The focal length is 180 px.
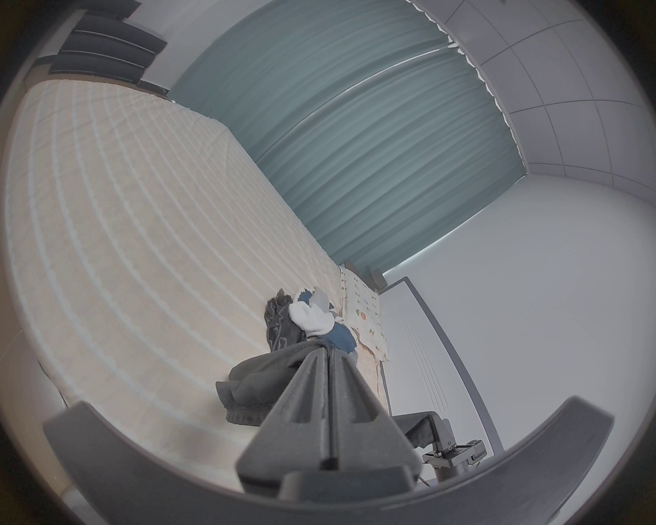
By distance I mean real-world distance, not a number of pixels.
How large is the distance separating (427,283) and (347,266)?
2.660ft

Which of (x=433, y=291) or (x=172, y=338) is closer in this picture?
(x=172, y=338)

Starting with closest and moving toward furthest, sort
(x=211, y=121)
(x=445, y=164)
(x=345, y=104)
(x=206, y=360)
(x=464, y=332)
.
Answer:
(x=206, y=360)
(x=464, y=332)
(x=211, y=121)
(x=345, y=104)
(x=445, y=164)

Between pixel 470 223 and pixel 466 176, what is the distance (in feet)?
1.595

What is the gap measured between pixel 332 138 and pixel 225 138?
35.42 inches

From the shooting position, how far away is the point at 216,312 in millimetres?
374

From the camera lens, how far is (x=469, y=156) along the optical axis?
4.315 feet

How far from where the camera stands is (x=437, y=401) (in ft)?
2.003

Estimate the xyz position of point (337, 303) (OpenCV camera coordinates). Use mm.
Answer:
(58, 242, 1029)

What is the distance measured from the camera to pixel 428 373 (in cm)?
76.0

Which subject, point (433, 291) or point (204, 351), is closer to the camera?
point (204, 351)

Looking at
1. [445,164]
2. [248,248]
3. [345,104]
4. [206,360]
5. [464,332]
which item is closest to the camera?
[206,360]

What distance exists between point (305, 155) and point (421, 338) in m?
1.718

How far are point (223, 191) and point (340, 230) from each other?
1232 millimetres

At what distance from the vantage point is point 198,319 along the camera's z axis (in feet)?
1.065

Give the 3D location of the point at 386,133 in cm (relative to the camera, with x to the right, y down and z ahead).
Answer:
(53.6, -116.6, 133.3)

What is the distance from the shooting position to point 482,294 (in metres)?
0.898

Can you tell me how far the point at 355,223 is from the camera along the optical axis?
67.28 inches

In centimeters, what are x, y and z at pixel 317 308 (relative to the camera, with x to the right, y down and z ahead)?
(-3.5, 16.2, 61.3)

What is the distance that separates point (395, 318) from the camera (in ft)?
4.063

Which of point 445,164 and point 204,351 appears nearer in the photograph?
point 204,351

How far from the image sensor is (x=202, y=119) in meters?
0.798

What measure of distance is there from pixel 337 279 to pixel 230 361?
3.280 feet
